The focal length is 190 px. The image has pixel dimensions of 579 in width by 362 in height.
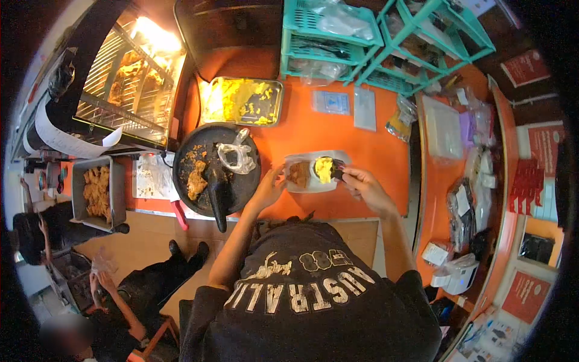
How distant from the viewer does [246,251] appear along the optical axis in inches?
17.59

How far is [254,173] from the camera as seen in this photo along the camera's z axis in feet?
2.14

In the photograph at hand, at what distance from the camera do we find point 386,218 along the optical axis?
382mm

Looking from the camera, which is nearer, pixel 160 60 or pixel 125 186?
pixel 160 60

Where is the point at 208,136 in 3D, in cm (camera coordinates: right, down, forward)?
(-30.6, -18.9, 65.8)

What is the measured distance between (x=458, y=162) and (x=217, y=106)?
3.903 feet

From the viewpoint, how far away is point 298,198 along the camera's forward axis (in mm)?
720

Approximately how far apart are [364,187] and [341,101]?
1.568ft

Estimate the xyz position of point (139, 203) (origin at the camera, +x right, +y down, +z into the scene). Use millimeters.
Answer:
(-691, 86, 659)

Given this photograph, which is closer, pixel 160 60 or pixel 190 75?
pixel 160 60

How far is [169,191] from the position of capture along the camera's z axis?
659mm

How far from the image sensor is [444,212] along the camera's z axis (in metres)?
0.68

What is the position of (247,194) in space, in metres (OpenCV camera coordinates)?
(-0.145, 0.032, 0.652)

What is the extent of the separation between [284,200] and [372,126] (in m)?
0.49

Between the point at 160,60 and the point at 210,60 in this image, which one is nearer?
the point at 160,60

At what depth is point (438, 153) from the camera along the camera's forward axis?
62.7 centimetres

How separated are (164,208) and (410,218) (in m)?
2.01

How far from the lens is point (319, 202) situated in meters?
0.72

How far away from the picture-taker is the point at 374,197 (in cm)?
38.1

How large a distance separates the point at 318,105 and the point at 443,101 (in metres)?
0.66

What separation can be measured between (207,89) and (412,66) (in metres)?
0.88
